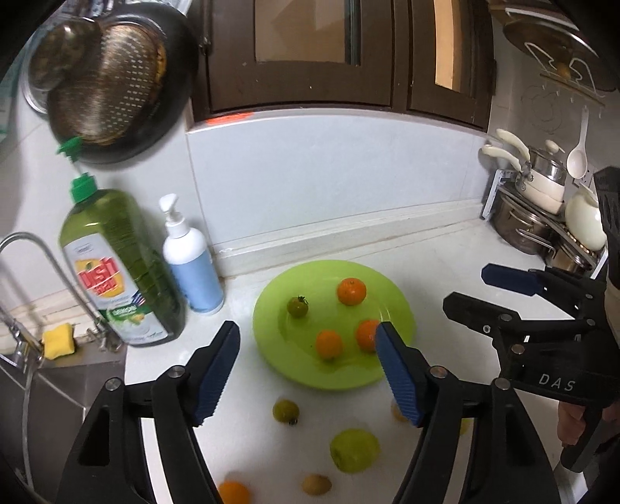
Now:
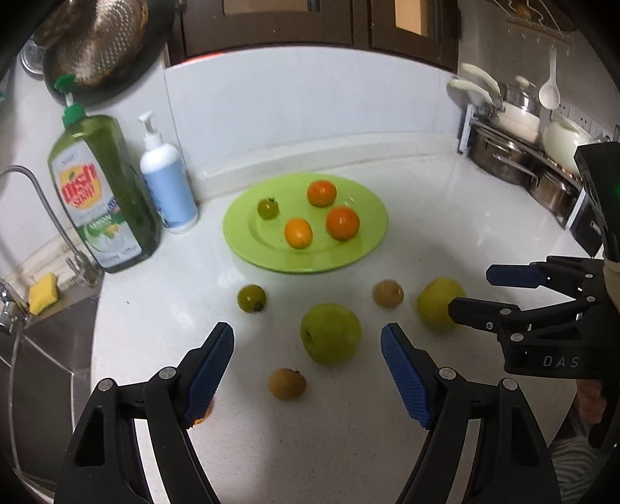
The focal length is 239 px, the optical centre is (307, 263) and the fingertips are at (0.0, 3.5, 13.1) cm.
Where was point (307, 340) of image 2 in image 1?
[335, 456]
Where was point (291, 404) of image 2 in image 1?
[318, 496]
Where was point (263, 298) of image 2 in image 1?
[297, 413]
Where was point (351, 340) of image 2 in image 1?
[372, 455]
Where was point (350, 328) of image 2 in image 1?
[372, 448]
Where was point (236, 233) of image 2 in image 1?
[266, 335]
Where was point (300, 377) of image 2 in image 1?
[327, 480]
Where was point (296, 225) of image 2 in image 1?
[327, 338]
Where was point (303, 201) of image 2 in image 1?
[333, 297]
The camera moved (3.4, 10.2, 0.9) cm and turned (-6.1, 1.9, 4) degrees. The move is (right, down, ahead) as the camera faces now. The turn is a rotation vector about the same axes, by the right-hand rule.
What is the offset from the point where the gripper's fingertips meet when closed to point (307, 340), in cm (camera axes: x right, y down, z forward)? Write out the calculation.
Match in image 1: (335, 456)
Lens distortion: too large to triangulate
Estimated depth ≈ 17.7 cm
Right of the camera ≈ 0.0 cm
Down from the camera ≈ 6.0 cm
Offset = (right, down, depth) - fingertips = (0.0, 6.0, 17.7) - (0.0, 3.5, 13.1) = (0.0, 2.5, 4.6) cm
Between the fingers? no
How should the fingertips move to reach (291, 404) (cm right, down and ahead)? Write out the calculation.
Match in image 1: (318, 496)
Lens distortion: too large to triangulate
Estimated depth ≈ 16.7 cm
Right of the camera ≈ -1.2 cm
Down from the camera ≈ 11.3 cm
Offset = (right, down, depth) - fingertips = (-1.2, 11.3, 16.7) - (0.0, 3.5, 13.1) = (-1.2, 7.8, 3.6) cm
Between the fingers? no
